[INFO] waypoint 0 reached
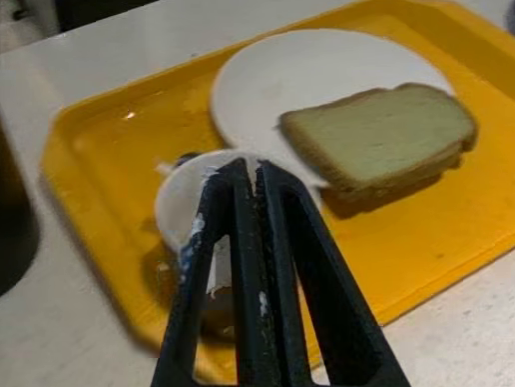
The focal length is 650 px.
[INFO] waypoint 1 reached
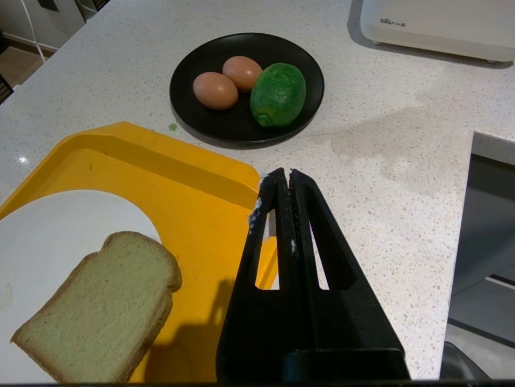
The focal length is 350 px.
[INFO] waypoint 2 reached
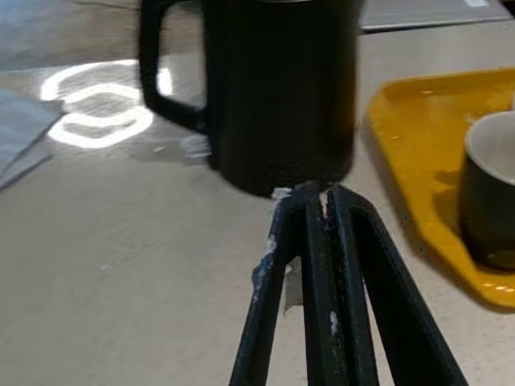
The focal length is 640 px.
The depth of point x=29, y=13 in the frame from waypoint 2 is two hundred fifty-nine centimetres.
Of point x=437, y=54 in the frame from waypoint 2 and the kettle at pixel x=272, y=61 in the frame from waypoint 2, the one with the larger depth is point x=437, y=54 in the frame from waypoint 2.
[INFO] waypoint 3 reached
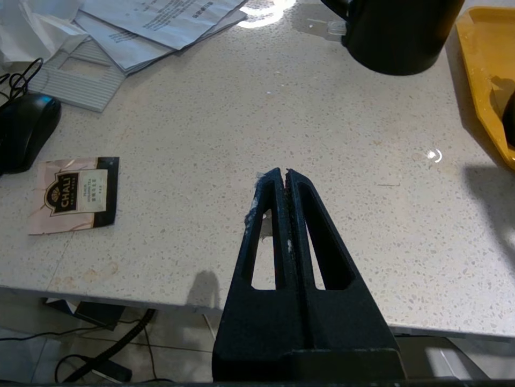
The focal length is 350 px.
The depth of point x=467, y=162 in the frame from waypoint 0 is fifty-three centimetres.
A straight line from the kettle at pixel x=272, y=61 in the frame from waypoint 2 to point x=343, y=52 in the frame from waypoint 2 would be six centimetres long.
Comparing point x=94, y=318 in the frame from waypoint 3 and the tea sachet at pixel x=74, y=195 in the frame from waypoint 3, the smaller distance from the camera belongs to the tea sachet at pixel x=74, y=195 in the frame from waypoint 3.
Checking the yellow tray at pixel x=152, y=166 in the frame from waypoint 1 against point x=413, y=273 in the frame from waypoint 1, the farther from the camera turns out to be the yellow tray at pixel x=152, y=166 in the frame from waypoint 1.
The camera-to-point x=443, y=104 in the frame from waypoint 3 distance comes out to forty-six centimetres.
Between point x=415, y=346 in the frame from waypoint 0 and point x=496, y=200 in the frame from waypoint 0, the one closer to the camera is point x=415, y=346 in the frame from waypoint 0.
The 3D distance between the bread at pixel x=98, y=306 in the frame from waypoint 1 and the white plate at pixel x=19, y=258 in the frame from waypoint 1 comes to eleven centimetres.
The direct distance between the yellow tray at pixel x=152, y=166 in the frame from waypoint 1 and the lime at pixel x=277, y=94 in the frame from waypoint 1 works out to seventeen centimetres.
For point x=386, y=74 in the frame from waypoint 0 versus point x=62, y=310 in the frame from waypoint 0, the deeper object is point x=386, y=74 in the frame from waypoint 0.
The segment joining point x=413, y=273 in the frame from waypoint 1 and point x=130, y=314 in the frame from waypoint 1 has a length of twenty-seven centimetres.
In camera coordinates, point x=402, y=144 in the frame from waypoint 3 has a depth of forty-three centimetres.
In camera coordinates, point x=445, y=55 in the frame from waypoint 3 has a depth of fifty centimetres.
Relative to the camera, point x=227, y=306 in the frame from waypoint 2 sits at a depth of forty-seven centimetres.
